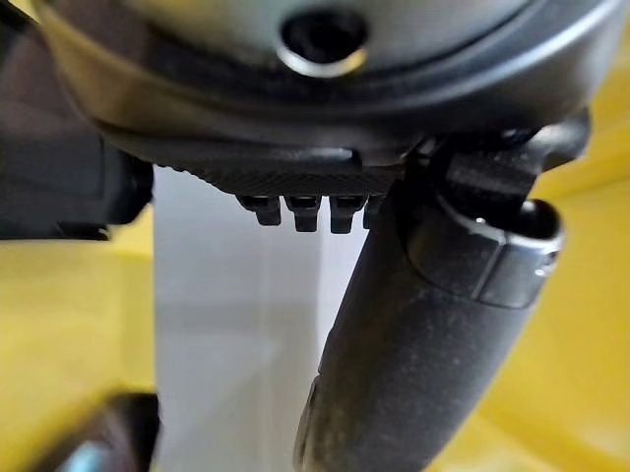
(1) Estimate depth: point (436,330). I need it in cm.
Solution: approximately 6.1cm
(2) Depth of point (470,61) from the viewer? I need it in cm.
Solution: approximately 4.0cm
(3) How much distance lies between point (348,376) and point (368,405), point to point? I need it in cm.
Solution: approximately 0.8cm
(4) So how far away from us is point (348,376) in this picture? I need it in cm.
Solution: approximately 7.4cm
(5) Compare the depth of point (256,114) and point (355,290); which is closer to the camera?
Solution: point (256,114)
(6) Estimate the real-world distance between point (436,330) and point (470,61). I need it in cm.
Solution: approximately 4.7cm
